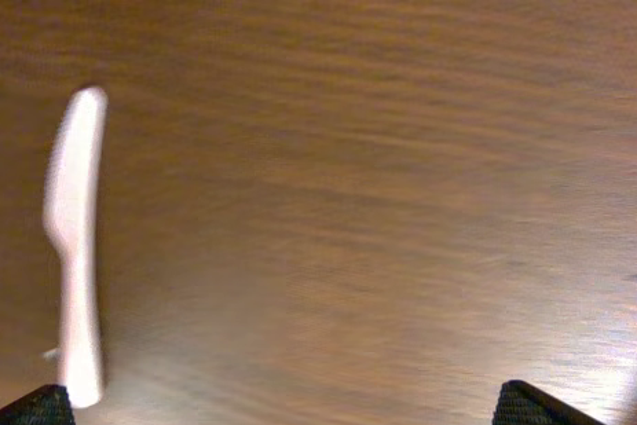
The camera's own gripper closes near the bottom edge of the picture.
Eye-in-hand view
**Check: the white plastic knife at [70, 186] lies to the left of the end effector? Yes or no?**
yes

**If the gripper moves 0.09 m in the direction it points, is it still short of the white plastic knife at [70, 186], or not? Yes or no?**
yes

